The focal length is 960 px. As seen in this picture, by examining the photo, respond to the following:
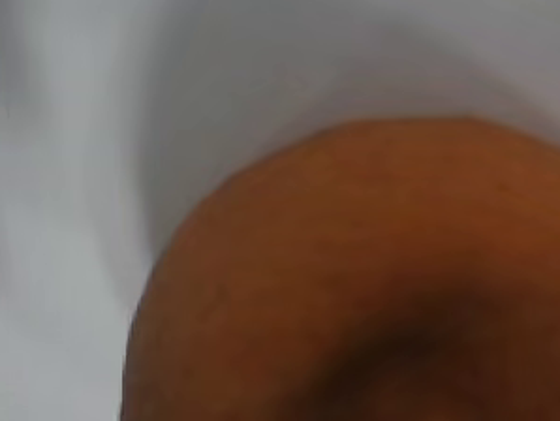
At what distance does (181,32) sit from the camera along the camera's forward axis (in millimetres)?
145

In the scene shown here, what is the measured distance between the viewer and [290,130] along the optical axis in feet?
0.483

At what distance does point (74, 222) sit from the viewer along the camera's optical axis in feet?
0.536

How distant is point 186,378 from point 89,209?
5.2 cm

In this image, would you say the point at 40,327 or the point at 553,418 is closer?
the point at 553,418

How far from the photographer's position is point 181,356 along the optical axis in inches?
4.73

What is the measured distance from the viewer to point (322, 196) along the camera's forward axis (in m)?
0.123

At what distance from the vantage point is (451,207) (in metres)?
0.120

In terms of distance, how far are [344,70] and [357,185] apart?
0.99 inches

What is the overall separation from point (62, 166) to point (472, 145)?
68 millimetres

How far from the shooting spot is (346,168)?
12.6cm

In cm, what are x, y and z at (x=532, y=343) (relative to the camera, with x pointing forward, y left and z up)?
(11.1, -3.0, -1.6)

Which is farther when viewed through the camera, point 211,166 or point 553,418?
point 211,166

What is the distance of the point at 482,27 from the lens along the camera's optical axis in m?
0.135

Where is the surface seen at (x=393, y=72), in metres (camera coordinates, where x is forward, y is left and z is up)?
(0.140, -0.017, 0.020)

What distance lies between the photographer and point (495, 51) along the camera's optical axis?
136mm

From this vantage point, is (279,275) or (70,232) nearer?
(279,275)

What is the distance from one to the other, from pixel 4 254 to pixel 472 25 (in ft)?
0.288

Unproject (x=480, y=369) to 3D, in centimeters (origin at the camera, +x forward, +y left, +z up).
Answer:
(11.1, -2.3, -1.9)
